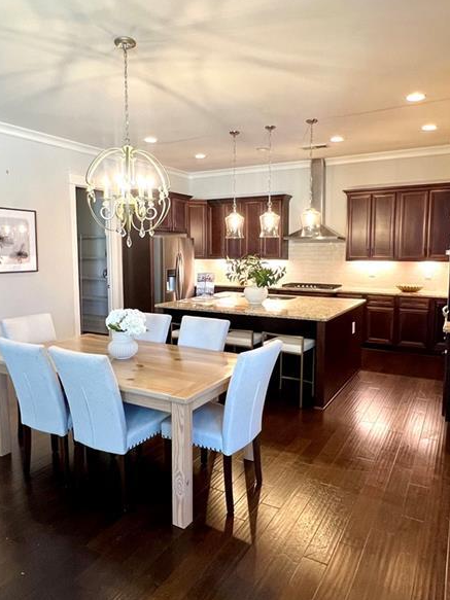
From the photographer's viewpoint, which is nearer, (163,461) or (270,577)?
(270,577)

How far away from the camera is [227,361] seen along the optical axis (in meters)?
2.86

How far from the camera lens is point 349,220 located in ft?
21.6

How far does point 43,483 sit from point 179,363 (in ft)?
3.80

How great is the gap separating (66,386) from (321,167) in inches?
224

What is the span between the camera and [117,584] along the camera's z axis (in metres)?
1.94

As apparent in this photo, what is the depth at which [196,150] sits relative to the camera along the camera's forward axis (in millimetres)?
6196

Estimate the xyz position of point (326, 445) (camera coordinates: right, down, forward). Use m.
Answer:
(0.78, 1.11, 3.28)

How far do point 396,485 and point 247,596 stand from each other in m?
1.32

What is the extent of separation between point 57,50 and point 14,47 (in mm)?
281

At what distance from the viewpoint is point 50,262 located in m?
5.41

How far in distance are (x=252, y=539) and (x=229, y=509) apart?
0.25 meters

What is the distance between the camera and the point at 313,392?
4.08 m

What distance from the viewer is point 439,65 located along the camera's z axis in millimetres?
3272

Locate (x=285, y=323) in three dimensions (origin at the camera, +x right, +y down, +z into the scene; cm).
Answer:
(64, 25, 449)

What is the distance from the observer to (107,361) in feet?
7.14

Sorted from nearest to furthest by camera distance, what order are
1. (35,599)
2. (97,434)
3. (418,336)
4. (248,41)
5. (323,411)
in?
(35,599) < (97,434) < (248,41) < (323,411) < (418,336)

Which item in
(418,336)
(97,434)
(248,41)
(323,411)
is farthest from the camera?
(418,336)

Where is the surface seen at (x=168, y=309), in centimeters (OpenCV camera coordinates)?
(-64, 10, 480)

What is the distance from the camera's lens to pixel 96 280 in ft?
24.1

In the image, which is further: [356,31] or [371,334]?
[371,334]

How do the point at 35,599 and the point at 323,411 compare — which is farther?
the point at 323,411

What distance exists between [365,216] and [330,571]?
535cm
